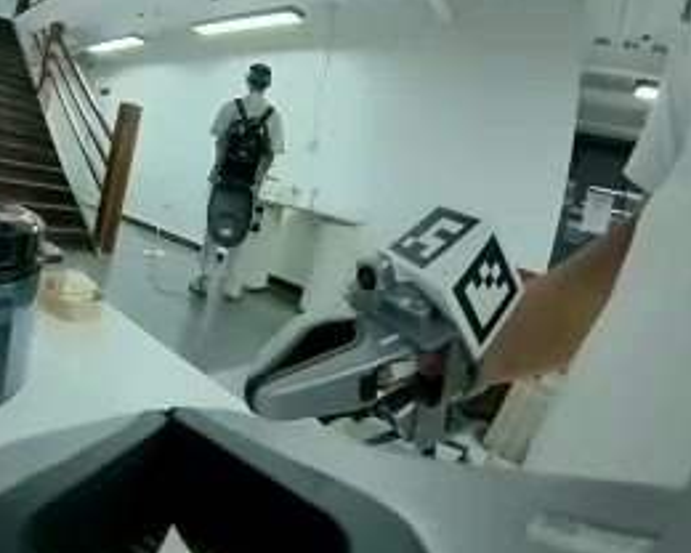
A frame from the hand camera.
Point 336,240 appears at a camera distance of 310 centimetres.
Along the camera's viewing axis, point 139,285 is 253 centimetres out.
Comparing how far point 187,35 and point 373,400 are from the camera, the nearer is point 373,400.
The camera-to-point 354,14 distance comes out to 324 centimetres.
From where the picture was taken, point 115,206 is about 285 centimetres away.
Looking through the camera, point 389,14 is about 315 centimetres away.
